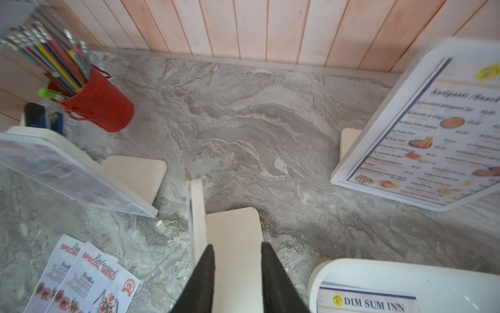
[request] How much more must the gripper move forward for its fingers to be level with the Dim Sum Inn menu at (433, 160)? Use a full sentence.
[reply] Moving straight along its axis, the tool tip reaches the level of the Dim Sum Inn menu at (433, 160) after 130 millimeters.
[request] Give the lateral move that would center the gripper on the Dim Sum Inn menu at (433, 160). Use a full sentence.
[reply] The TCP must translate sideways to align with the Dim Sum Inn menu at (433, 160), by 239 millimeters to the right.
